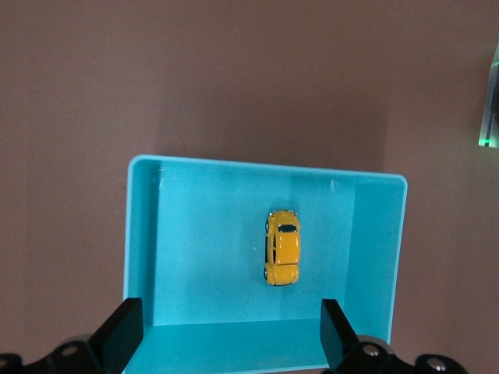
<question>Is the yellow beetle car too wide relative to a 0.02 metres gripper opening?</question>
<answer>yes</answer>
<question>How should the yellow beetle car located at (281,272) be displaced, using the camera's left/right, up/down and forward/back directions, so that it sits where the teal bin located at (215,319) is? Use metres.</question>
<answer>left: 0.091 metres, down: 0.074 metres and forward: 0.027 metres</answer>
